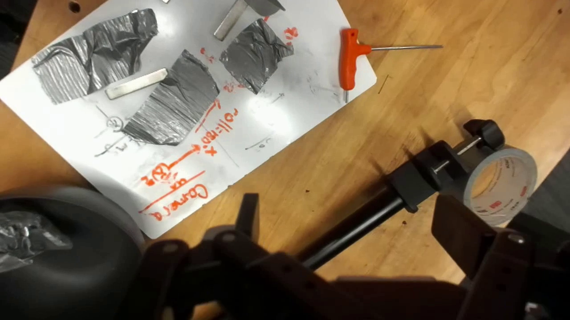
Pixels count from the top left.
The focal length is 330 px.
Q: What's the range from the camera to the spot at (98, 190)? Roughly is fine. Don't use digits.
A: Thirty-three centimetres
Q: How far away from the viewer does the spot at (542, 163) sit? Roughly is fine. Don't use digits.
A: Forty-five centimetres
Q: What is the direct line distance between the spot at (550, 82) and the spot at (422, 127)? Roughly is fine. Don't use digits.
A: Seventeen centimetres
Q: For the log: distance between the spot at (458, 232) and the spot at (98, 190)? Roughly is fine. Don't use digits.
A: Thirty-three centimetres
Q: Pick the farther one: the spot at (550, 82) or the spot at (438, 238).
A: The spot at (550, 82)
